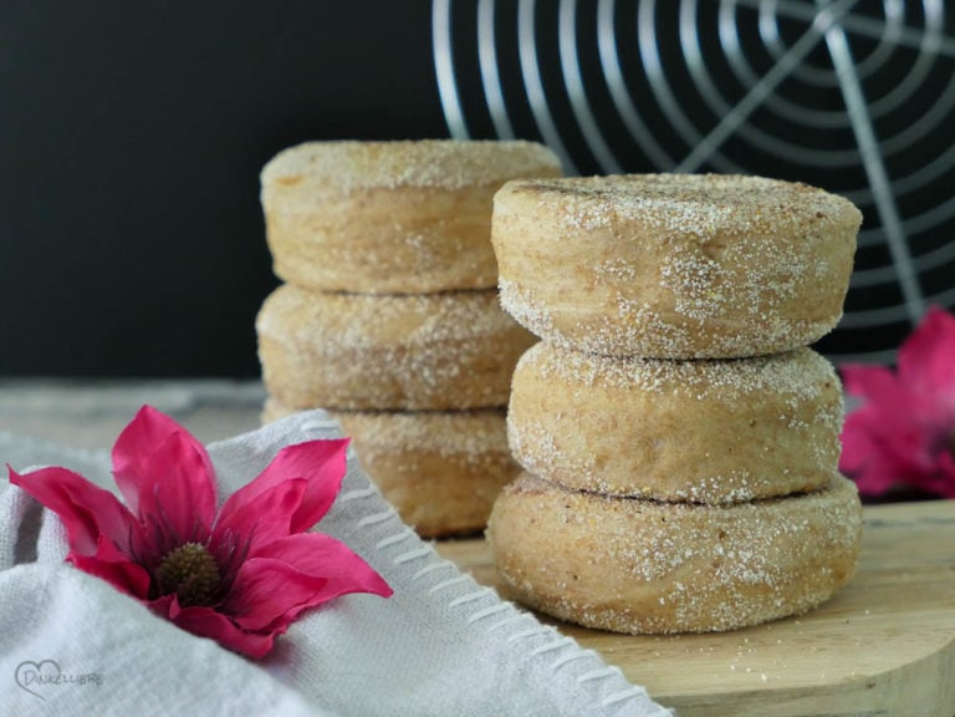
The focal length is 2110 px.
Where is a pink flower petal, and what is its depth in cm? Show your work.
Pixel: (297, 580)
Opposite edges: (223, 605), (364, 562)
Size in pixels = sqrt((364 - 223)**2 + (605 - 562)**2) = 147 px
Actual size ~ 3.4 cm
Depth = focal length * actual size / size in pixels = 2110 * 3.4 / 147 = 48.8 cm
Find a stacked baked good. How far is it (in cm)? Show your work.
Pixel: (673, 398)
Opposite edges: (669, 174), (677, 630)
Size in pixels = sqrt((677 - 669)**2 + (630 - 174)**2) = 456 px
Actual size ~ 11.3 cm
Depth = focal length * actual size / size in pixels = 2110 * 11.3 / 456 = 52.3 cm
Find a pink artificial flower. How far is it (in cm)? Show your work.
Pixel: (208, 544)
Opposite edges: (10, 481), (391, 589)
Size in pixels = sqrt((391 - 10)**2 + (589 - 481)**2) = 396 px
Actual size ~ 9.3 cm
Depth = focal length * actual size / size in pixels = 2110 * 9.3 / 396 = 49.6 cm
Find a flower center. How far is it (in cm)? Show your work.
Pixel: (189, 574)
Opposite edges: (166, 557), (214, 594)
Size in pixels = sqrt((214 - 166)**2 + (594 - 557)**2) = 61 px
Actual size ~ 1.4 cm
Depth = focal length * actual size / size in pixels = 2110 * 1.4 / 61 = 48.4 cm
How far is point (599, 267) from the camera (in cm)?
51.3
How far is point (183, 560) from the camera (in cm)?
48.9
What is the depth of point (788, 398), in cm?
52.5
